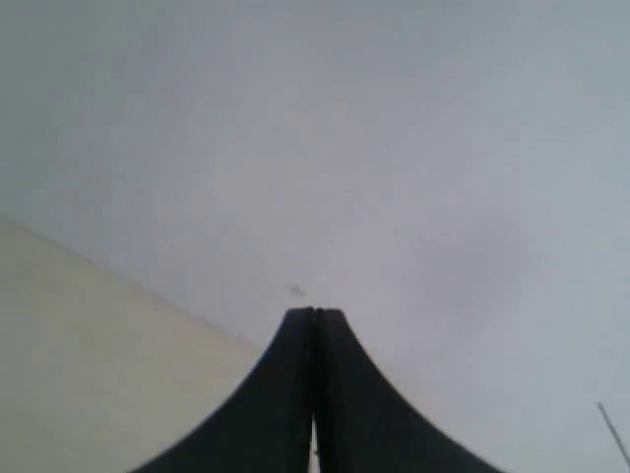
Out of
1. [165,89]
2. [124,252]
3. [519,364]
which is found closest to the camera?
[165,89]

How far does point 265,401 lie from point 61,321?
0.579 meters

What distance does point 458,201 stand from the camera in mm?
671

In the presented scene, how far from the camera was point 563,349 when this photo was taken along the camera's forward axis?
0.762m

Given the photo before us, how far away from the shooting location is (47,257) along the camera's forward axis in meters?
0.656

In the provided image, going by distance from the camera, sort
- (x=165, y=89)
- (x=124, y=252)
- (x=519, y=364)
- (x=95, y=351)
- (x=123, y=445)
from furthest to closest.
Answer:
(x=519, y=364), (x=124, y=252), (x=165, y=89), (x=95, y=351), (x=123, y=445)

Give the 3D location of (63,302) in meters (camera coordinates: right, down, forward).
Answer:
(-0.307, 0.108, 0.602)

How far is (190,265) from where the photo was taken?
2.331 ft

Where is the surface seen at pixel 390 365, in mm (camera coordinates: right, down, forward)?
(122, 240, 771)

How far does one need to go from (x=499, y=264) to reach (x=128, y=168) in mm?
540

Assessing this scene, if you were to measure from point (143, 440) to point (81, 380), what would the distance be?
92 mm

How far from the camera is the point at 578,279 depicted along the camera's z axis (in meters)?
0.715

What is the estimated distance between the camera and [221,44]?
59.8 cm

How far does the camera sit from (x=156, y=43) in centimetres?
59.9

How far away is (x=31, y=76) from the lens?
61.2cm

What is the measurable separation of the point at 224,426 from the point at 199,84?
595 millimetres

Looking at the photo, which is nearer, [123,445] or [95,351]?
[123,445]

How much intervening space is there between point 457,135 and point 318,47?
21.2cm

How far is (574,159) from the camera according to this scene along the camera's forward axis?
2.111 ft

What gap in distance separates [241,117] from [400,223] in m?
0.262

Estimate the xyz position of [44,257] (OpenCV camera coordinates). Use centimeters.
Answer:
(-35.8, 5.8, 65.3)

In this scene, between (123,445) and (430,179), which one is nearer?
(123,445)

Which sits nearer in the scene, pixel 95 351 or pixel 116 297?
pixel 95 351
